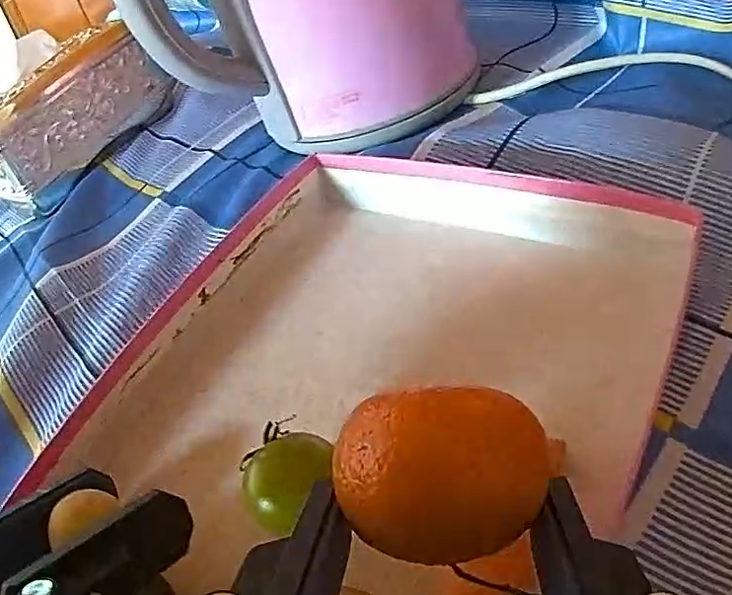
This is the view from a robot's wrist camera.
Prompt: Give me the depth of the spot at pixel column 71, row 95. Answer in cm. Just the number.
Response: 43.7

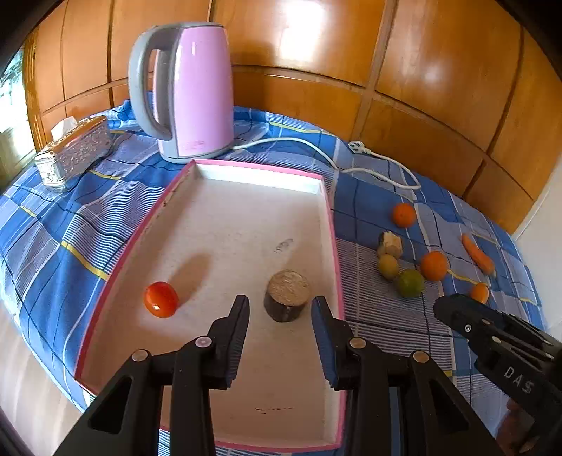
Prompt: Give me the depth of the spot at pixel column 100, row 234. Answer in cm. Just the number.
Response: 19.9

